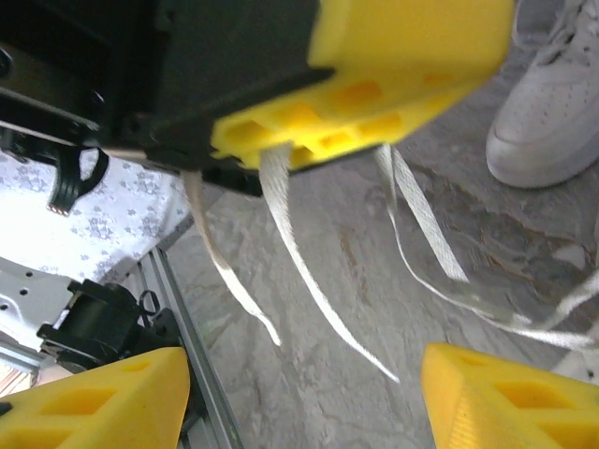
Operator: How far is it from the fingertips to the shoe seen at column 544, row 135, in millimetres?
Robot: It's 295 millimetres.
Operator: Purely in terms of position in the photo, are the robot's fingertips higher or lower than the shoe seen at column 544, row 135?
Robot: In the photo, the robot's fingertips appear lower than the shoe seen at column 544, row 135.
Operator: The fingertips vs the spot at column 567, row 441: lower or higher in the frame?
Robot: In the frame, the fingertips appear higher than the spot at column 567, row 441.
